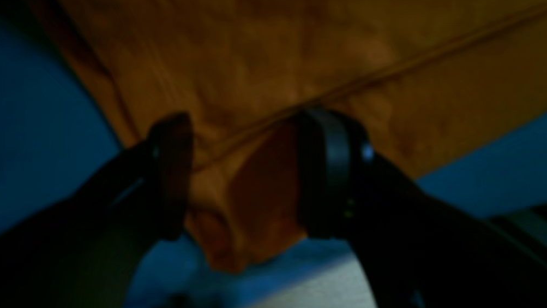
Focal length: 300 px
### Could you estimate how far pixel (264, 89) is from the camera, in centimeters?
10.5 centimeters.

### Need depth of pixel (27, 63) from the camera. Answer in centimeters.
11.1 centimeters.

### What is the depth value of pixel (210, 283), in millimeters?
135 millimeters.

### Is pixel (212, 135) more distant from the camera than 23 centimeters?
No.

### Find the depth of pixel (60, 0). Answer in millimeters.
103 millimeters.

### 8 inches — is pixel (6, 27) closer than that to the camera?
Yes.

